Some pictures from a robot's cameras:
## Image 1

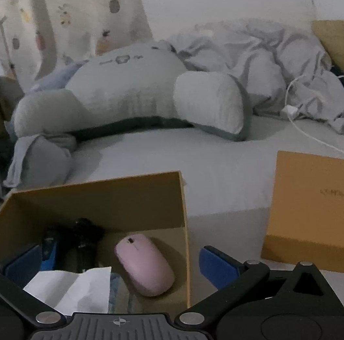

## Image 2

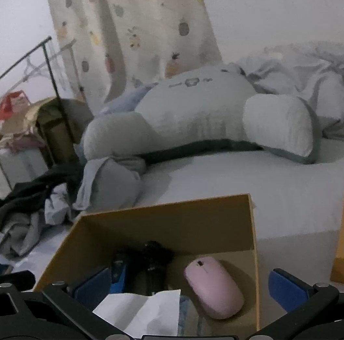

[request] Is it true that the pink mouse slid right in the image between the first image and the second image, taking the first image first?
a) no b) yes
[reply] b
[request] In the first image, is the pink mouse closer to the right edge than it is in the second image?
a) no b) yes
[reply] a
